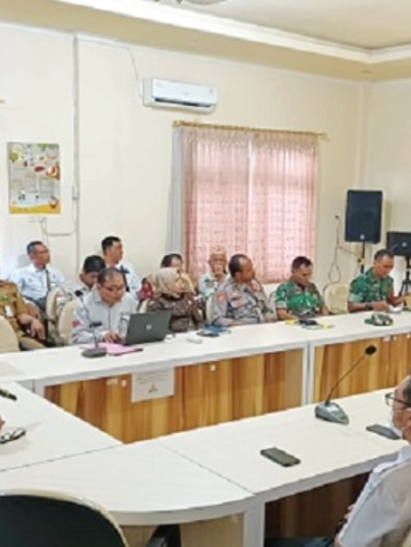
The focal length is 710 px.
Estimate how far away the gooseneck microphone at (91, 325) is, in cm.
385.1
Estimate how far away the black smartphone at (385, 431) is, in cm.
277.9
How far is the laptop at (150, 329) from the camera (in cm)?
411.3
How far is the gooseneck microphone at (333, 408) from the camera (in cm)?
292.2
